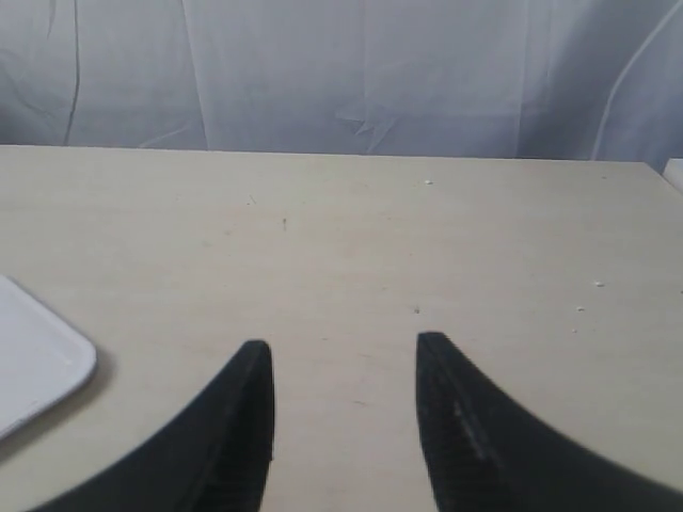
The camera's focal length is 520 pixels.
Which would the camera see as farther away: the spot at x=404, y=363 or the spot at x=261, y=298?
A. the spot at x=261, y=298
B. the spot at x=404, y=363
A
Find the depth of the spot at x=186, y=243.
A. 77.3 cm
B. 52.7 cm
B
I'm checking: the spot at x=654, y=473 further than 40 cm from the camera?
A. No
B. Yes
A
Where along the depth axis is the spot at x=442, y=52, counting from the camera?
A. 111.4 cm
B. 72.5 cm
B
